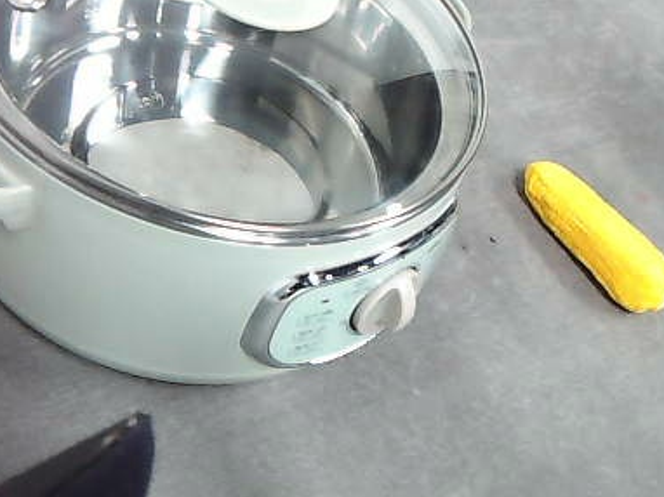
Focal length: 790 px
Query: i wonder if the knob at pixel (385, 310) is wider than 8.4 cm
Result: No
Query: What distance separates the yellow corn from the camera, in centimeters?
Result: Maybe 53.0 cm.
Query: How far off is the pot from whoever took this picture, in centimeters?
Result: That's 47.7 cm.
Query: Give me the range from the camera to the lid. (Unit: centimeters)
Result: The camera is 45.9 cm from the lid.
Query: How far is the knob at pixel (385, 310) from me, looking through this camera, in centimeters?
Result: Estimated at 36.5 cm.
